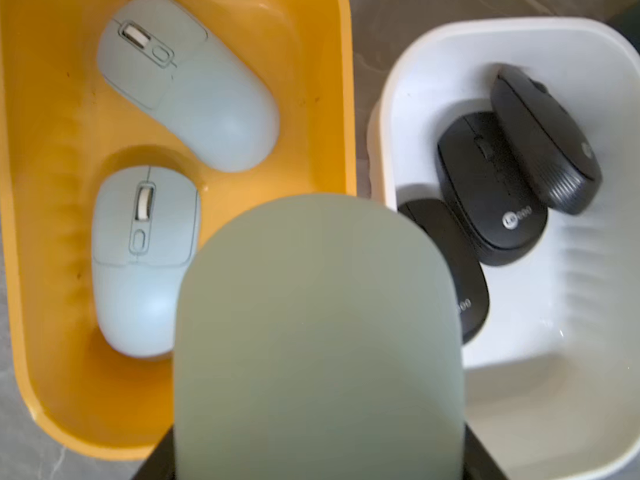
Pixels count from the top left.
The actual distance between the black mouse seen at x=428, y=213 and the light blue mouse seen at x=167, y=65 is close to 17.2 cm.
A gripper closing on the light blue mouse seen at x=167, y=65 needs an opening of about 5.4 cm.
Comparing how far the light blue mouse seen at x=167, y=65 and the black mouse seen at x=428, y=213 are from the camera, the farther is the black mouse.
